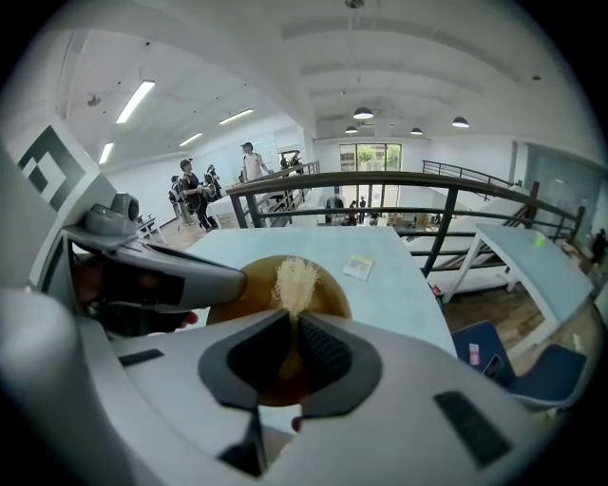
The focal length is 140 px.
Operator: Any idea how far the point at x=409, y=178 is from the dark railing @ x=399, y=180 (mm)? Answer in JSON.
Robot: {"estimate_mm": 64}
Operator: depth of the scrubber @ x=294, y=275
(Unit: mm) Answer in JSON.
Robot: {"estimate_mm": 108}
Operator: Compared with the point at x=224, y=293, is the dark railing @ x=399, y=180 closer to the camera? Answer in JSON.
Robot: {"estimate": false}
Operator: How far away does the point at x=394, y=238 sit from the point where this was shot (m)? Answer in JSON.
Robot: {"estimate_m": 0.572}
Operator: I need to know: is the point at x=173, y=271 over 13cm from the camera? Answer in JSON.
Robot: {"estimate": false}
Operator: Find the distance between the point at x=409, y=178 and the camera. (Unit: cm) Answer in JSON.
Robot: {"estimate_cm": 64.4}
